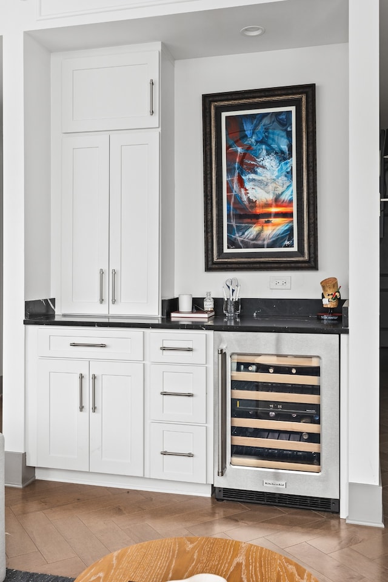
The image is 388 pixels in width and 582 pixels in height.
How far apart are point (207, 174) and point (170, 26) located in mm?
902

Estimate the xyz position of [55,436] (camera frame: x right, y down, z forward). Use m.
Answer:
(-0.82, 0.86, 3.12)

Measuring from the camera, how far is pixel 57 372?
312 cm

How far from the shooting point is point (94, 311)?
3410mm

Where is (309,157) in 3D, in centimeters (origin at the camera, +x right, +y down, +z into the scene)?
(72, -83, 329)

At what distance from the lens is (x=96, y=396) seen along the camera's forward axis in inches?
121

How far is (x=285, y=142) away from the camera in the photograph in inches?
131

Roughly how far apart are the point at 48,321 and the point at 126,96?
58.3 inches

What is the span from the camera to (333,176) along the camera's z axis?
3.31 meters

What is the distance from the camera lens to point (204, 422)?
2904mm

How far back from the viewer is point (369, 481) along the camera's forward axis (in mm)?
2633

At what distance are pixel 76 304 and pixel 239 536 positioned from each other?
1.75 metres

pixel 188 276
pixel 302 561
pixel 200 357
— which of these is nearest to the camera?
pixel 302 561

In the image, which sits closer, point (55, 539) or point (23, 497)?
point (55, 539)

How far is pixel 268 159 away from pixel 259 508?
2.09 metres

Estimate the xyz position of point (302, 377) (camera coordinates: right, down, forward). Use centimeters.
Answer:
(58, 46, 279)

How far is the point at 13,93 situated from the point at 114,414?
6.59 feet

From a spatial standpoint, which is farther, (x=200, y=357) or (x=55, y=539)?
(x=200, y=357)

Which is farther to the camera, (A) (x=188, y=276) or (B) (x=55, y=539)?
(A) (x=188, y=276)

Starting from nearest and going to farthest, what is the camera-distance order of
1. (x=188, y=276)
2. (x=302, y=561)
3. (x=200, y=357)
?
(x=302, y=561), (x=200, y=357), (x=188, y=276)

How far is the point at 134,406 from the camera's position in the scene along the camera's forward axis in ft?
9.86

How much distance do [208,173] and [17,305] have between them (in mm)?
1479

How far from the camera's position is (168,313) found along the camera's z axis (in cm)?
335
